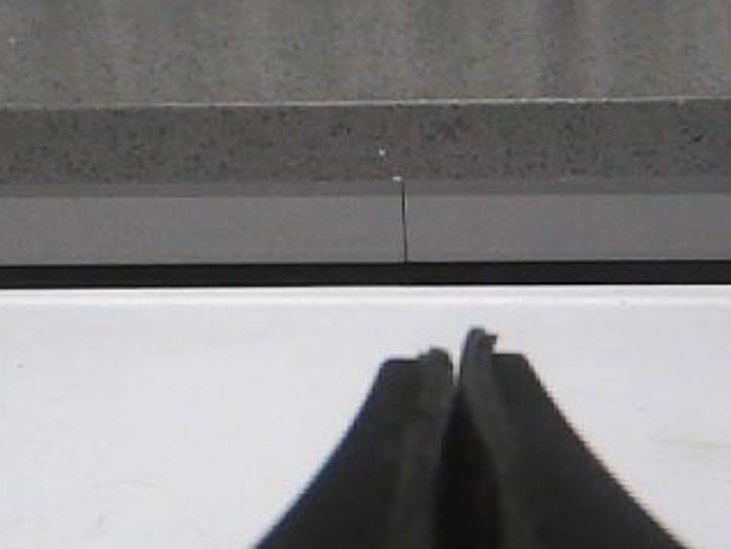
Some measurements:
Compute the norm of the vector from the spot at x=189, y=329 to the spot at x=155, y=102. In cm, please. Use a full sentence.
distance from the spot at x=189, y=329 to the spot at x=155, y=102 is roughly 10.6cm
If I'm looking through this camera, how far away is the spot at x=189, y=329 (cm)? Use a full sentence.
From the lens, the spot at x=189, y=329 is about 52.9cm away.
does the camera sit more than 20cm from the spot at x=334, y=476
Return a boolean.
false
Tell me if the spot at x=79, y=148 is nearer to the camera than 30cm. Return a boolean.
false
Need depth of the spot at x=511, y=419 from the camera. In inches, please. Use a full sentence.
The spot at x=511, y=419 has a depth from the camera of 4.1in.
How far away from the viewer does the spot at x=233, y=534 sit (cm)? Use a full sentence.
The camera is separated from the spot at x=233, y=534 by 40.3cm.
